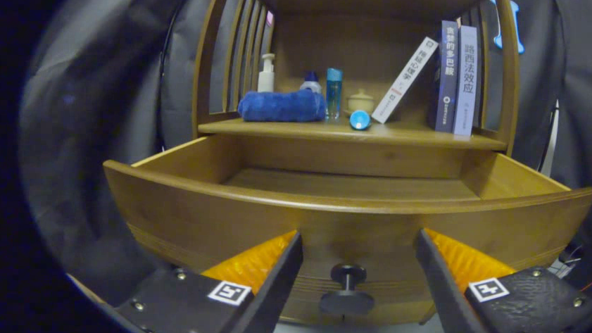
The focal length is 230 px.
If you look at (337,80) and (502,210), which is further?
(337,80)

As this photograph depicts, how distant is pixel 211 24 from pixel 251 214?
0.374 meters

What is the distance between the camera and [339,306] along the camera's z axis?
113mm

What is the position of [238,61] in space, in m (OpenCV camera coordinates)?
(-0.144, -0.259, 0.460)

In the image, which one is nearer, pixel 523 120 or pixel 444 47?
pixel 444 47

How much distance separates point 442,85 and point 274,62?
477 mm

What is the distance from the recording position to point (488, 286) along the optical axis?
0.053m

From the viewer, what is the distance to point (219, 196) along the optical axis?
16.3 cm

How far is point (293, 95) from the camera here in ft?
1.385

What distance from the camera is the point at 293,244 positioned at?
134 millimetres

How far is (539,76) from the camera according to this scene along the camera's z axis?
0.427 m

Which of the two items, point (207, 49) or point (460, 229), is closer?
point (460, 229)

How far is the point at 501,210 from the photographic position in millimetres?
113

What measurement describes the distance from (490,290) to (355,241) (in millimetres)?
99

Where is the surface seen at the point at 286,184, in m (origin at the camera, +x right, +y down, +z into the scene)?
(-0.018, 0.037, 0.422)

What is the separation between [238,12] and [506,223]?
23.17 inches

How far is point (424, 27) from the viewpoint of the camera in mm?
481

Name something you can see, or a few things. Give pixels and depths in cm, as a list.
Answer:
- folded blue towel [281,105]: 41.4 cm
- wooden drawer [350,224]: 14.2 cm
- small lidded jar [362,100]: 50.6 cm
- blue bottle [334,91]: 53.8 cm
- pump bottle [266,72]: 55.0 cm
